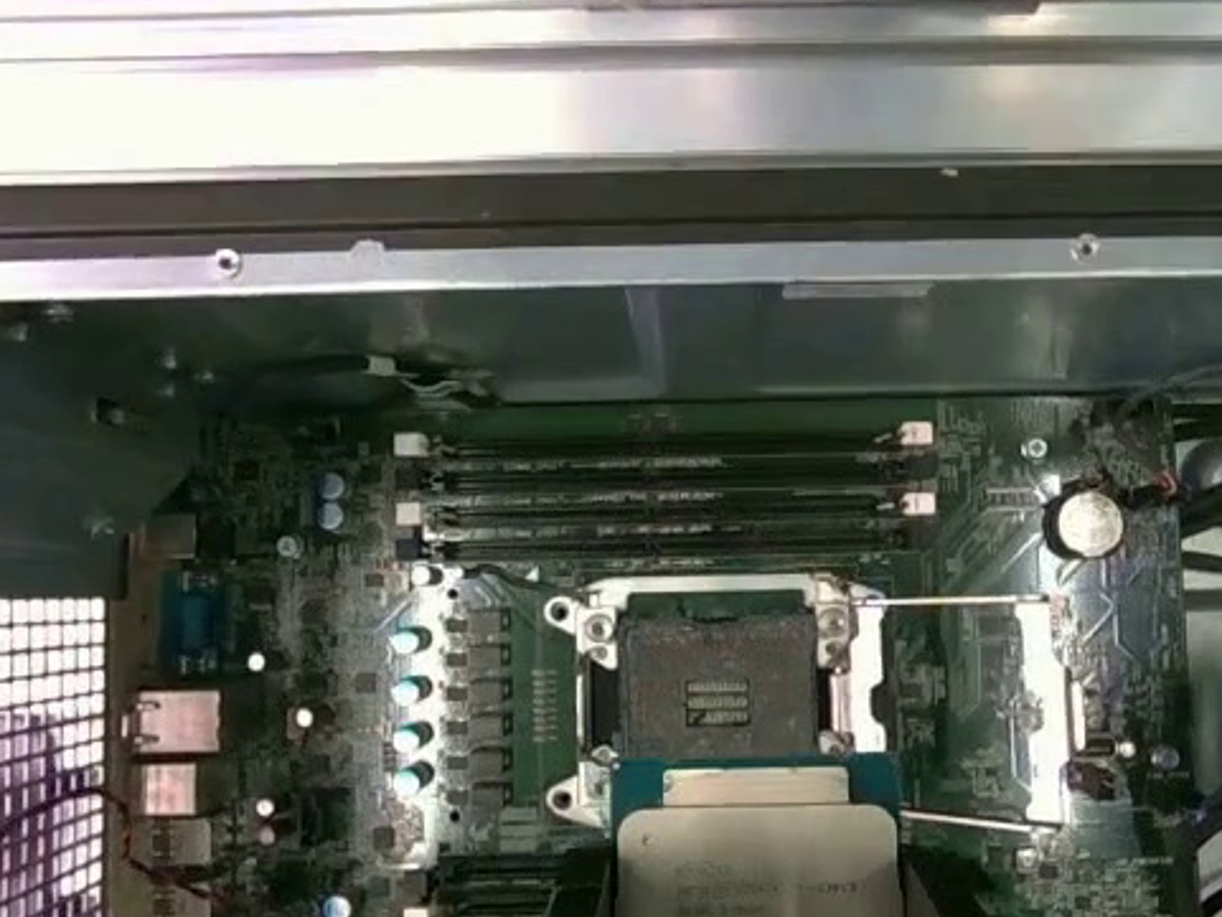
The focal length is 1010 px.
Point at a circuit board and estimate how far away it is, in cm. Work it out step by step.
Position in the image: (384, 570)
Edge pixels: (222, 698), (1185, 698)
Size in pixels = 1185 − 222 = 963 px
Physical size ≈ 28.1 cm
Distance from the camera = focal length × physical size ÷ size in pixels = 1010 × 28.1 ÷ 963 = 29.5 cm
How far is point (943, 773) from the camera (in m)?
0.302
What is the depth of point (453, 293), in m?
0.164
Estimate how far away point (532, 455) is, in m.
0.307
